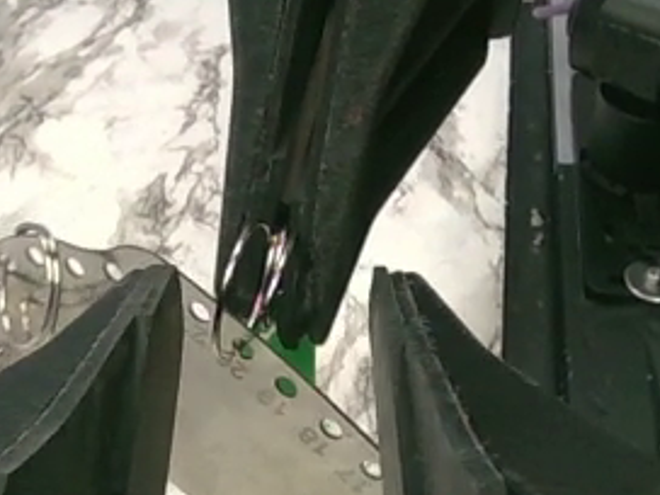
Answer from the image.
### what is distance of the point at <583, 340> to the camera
19.1 in

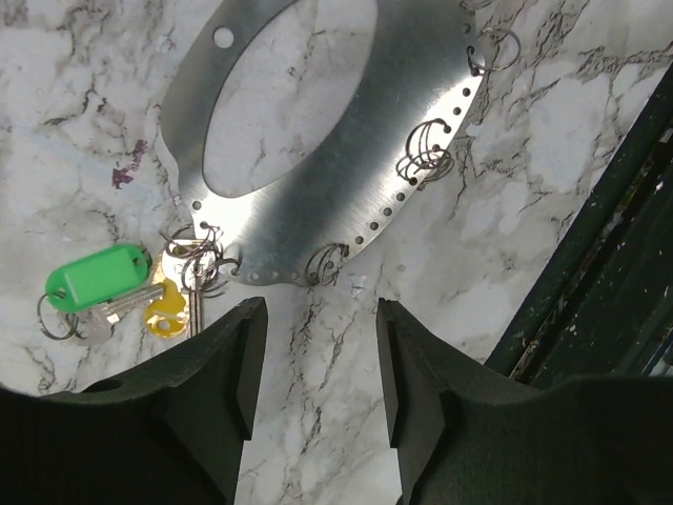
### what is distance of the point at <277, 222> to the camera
7.8 in

